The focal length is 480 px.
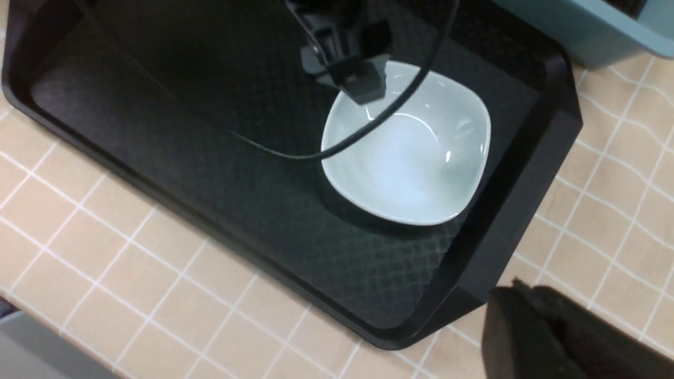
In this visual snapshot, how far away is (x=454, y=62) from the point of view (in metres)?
0.422

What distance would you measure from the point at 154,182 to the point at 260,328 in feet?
0.463

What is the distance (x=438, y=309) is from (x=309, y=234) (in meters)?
0.114

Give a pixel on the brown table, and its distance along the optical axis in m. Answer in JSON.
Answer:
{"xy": [106, 252], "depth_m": 0.364}

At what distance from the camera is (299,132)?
0.396m

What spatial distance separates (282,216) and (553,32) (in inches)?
10.94

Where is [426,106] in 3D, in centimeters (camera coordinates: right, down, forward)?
(6.5, -7.5, 38.8)

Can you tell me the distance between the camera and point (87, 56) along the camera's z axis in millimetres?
393

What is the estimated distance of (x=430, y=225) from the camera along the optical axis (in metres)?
0.390

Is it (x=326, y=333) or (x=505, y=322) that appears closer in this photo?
(x=505, y=322)

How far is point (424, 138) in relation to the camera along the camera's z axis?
39.1 cm

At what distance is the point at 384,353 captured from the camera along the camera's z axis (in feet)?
1.202

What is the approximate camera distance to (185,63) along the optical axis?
0.400m

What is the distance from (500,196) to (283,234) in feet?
0.575

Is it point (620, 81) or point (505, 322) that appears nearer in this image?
point (505, 322)

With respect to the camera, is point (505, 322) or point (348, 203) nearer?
point (505, 322)

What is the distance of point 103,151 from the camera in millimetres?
379

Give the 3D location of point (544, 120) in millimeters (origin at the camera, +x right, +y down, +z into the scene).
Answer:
(164, -64, 397)
